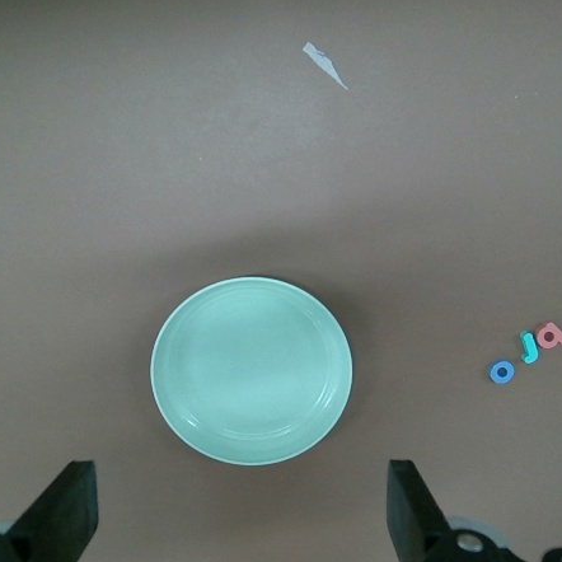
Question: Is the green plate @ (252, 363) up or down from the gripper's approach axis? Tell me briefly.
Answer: Move down.

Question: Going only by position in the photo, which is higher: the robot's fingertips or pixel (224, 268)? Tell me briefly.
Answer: Pixel (224, 268) is higher in the photo.

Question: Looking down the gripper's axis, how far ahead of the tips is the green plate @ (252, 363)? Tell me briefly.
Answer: 13.4 inches.

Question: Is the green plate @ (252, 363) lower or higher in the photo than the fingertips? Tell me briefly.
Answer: In the photo, the green plate @ (252, 363) appears higher than the fingertips.

